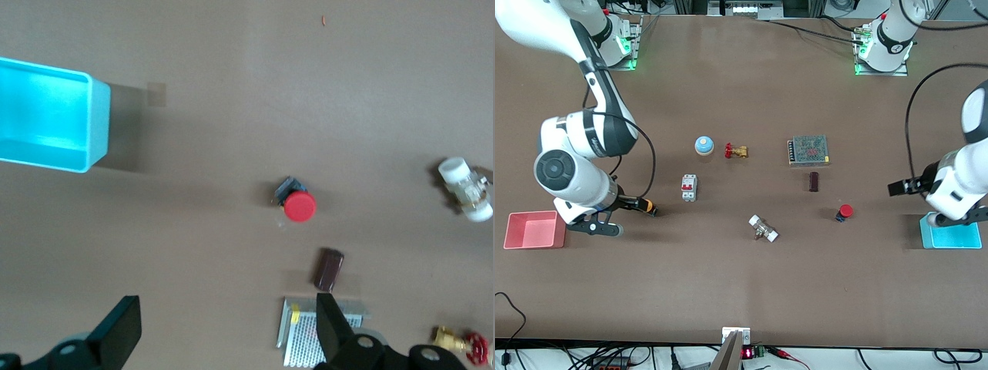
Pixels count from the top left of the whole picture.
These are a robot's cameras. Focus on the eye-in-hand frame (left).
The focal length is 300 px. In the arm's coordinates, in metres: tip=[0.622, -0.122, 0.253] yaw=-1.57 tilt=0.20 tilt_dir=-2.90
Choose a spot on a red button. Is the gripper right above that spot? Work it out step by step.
Red button: pixel (299, 207)
Going straight down, the gripper lands at: (232, 180)
Gap right in the picture ≈ 0.079 m
Gap up in the picture ≈ -0.016 m
Picture right, in the arm's axes = (cos(yaw), sin(yaw)) = (cos(-1.57), sin(-1.57)) = (0.001, -1.000)
Picture up, in the arm's axes = (-sin(yaw), cos(yaw)) = (1.000, 0.001)
Move = gap right * picture right + gap up * picture up = 0.079 * (0.001, -1.000) + (-0.016) * (1.000, 0.001) = (-0.016, -0.079) m
New position = tip + move = (0.622, -0.122) + (-0.016, -0.079) = (0.606, -0.201) m
Distance to move = sqrt((-0.016)^2 + (-0.079)^2) = 0.081 m
Lined up (within 0.02 m)? 0.081 >= 0.02, so no
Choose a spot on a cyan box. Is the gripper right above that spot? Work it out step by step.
Cyan box: pixel (46, 116)
Going straight down, the gripper lands at: (232, 180)
Gap right in the picture ≈ -0.235 m
Gap up in the picture ≈ 0.094 m
Picture right, in the arm's axes = (cos(yaw), sin(yaw)) = (cos(-1.57), sin(-1.57)) = (0.001, -1.000)
Picture up, in the arm's axes = (-sin(yaw), cos(yaw)) = (1.000, 0.001)
Move = gap right * picture right + gap up * picture up = -0.235 * (0.001, -1.000) + 0.094 * (1.000, 0.001) = (0.094, 0.235) m
New position = tip + move = (0.622, -0.122) + (0.094, 0.235) = (0.716, 0.113) m
Distance to move = sqrt(0.094^2 + 0.235^2) = 0.253 m
Lined up (within 0.02 m)? 0.253 >= 0.02, so no
